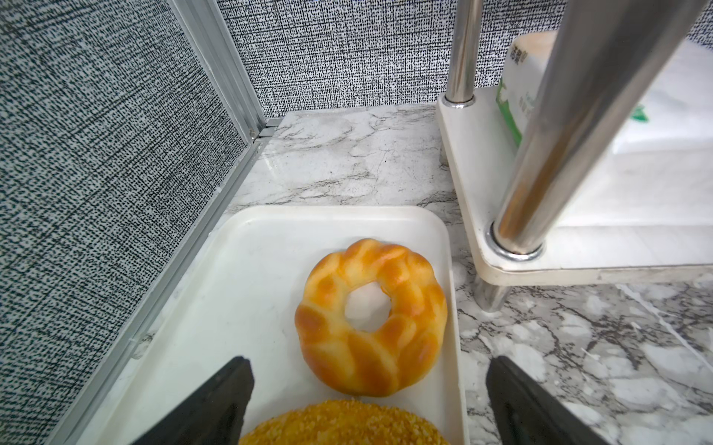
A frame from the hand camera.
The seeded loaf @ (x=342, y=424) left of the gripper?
Yes
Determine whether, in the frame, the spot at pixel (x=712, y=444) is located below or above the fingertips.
Below
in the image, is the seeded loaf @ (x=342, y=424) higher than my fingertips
No
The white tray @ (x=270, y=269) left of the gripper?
Yes
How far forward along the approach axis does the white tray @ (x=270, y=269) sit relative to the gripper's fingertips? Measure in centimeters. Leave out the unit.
12.1
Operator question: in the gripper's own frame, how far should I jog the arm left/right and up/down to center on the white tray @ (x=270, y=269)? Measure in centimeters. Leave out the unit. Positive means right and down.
(-8.4, 4.5)
